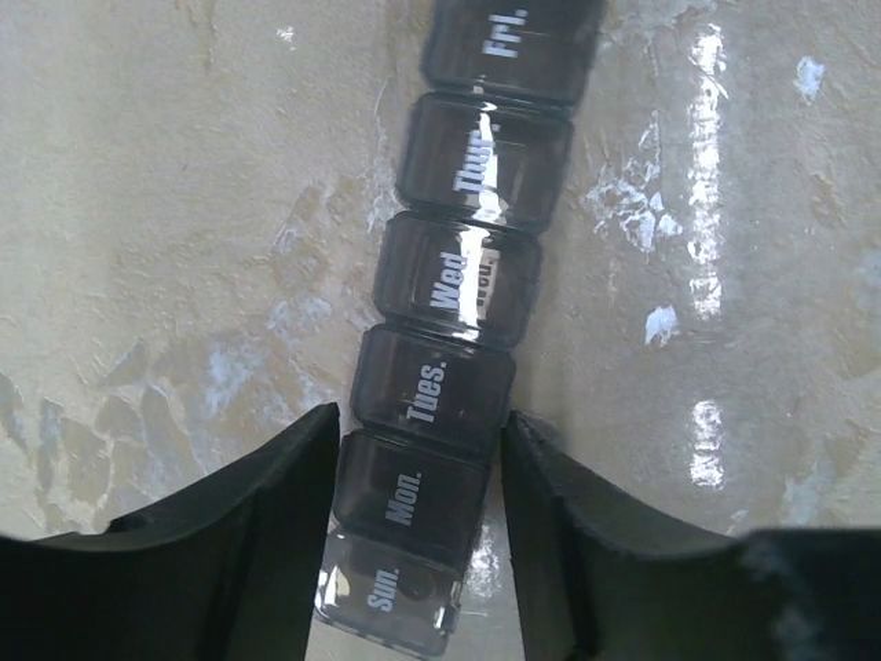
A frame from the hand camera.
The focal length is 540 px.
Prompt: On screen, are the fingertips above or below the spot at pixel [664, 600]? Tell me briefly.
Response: The fingertips appear above the spot at pixel [664, 600] in the picture.

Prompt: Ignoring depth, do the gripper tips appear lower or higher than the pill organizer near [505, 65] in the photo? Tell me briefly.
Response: The gripper tips are lower in the photo.

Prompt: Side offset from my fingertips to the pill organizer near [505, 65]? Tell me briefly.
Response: Probably 2.1 cm to the right.

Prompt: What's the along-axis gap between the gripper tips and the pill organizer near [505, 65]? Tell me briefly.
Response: 4.4 cm forward.

